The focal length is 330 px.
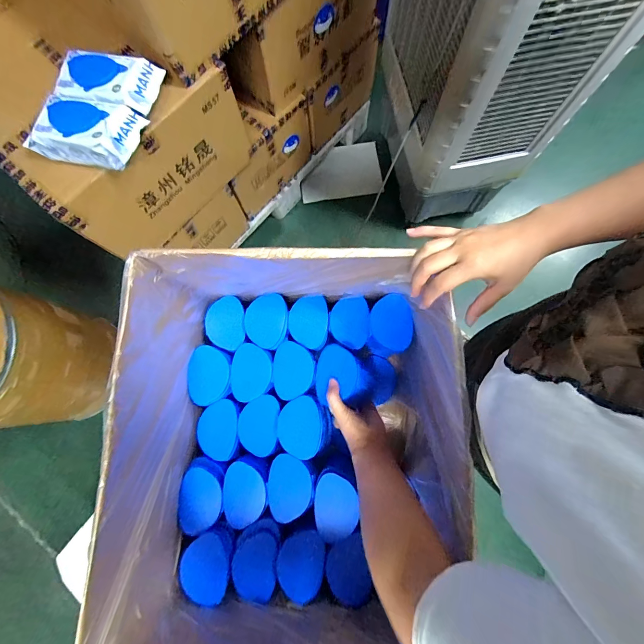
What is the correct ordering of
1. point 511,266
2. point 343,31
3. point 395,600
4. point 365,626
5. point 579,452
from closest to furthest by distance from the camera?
point 579,452 < point 395,600 < point 511,266 < point 365,626 < point 343,31

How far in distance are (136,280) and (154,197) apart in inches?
20.23

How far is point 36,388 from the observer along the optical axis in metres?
0.987

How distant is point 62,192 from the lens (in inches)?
25.39

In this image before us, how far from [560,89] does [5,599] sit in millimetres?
2275

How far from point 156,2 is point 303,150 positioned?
712mm

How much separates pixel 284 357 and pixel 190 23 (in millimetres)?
653

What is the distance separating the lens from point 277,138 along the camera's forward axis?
41.81 inches

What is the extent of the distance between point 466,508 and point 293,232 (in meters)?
1.322

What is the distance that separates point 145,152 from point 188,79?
0.577 feet

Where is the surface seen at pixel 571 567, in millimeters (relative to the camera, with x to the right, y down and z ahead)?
(123, 122, 167)

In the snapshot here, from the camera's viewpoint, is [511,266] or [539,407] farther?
[511,266]

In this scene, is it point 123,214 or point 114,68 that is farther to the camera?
point 123,214

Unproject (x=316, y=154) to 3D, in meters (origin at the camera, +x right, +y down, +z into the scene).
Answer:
(-0.023, -0.674, 1.309)

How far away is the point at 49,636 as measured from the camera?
1208 millimetres

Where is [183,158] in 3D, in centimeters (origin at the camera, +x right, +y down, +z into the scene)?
(-34.0, -40.2, 80.4)

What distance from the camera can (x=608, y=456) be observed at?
173 millimetres

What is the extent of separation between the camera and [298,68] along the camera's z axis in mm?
990

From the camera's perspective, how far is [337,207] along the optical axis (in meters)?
1.485

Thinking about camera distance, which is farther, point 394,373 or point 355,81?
point 355,81

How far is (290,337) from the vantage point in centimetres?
58.2

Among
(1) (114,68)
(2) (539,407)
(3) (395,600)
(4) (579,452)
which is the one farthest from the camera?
(1) (114,68)

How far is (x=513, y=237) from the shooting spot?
0.347 meters
